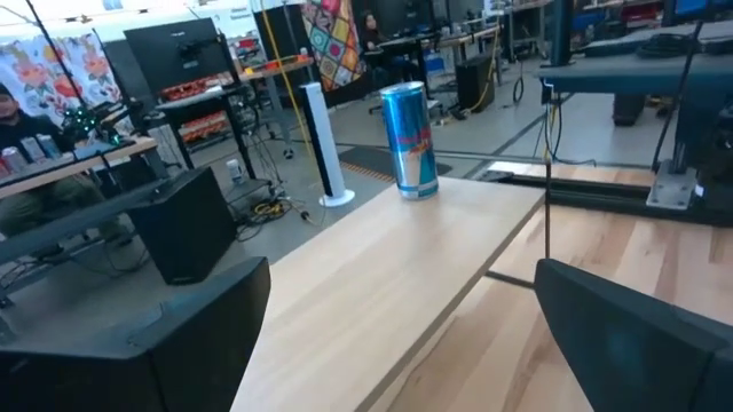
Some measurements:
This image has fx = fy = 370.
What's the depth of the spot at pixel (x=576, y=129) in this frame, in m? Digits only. 3.2
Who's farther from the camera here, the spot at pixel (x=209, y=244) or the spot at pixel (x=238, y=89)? spot at pixel (x=238, y=89)
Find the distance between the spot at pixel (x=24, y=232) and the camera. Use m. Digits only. 2.3
